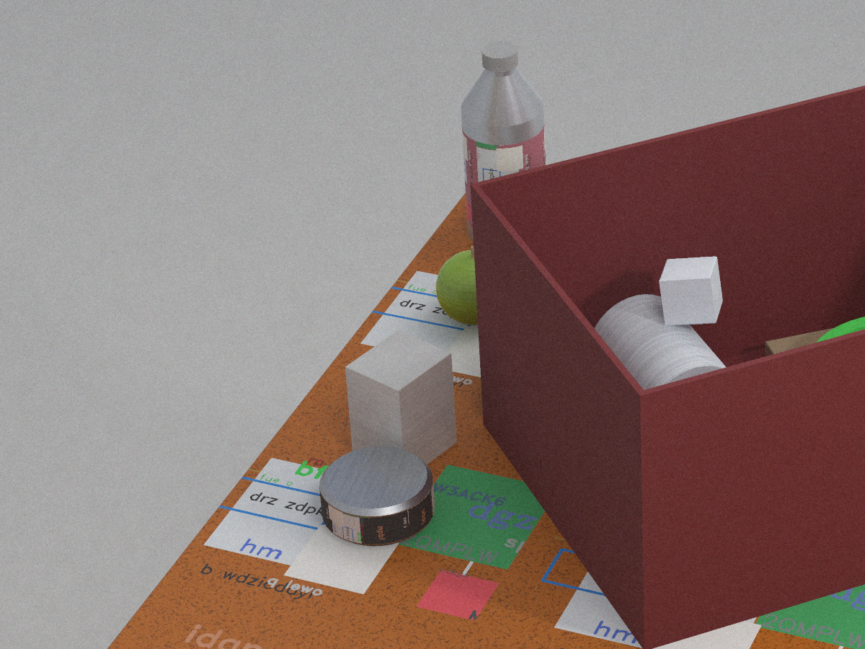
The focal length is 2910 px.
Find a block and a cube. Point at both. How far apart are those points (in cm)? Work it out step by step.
Block: pixel (402, 397), depth ~ 217.9 cm
Cube: pixel (690, 290), depth ~ 217.1 cm
Gap across the image ~ 23.0 cm
Depth gap = 217.9 - 217.1 = 0.8 cm
Distance = sqrt(gap across the image**2 + depth gap**2) = sqrt(23.0**2 + 0.8**2) = 23.0 cm
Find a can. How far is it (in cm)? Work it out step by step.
Pixel: (377, 496)
Edge pixels: (321, 500), (433, 492)
Span in the image = sqrt((433 - 321)**2 + (500 - 492)**2) = 112 px
Actual span ~ 8.3 cm
Distance = focal length * actual span / span in the image = 2910 * 8.3 / 112 = 215.7 cm
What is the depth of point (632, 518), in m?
1.994
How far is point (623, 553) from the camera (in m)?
2.032
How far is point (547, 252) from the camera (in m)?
2.206
